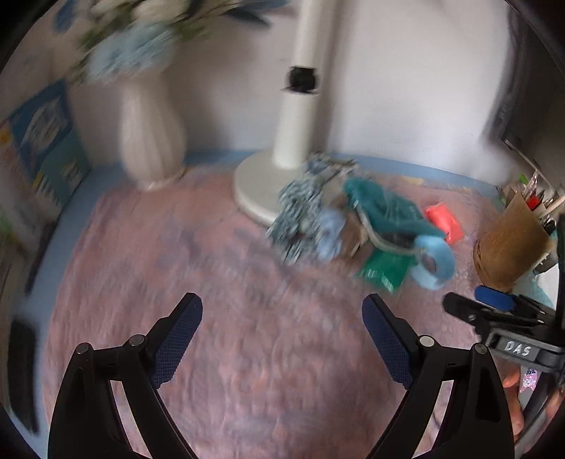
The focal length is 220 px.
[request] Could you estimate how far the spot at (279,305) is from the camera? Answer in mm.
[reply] Depth: 171 millimetres.
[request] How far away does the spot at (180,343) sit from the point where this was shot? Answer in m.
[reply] 0.077 metres from the camera.
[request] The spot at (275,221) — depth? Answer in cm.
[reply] 19.3 centimetres from the camera.
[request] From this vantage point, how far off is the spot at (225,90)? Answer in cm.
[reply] I'd say 25.5 centimetres.
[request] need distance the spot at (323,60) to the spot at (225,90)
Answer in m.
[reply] Roughly 0.147 metres.
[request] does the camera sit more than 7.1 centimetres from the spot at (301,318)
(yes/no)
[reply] Yes.
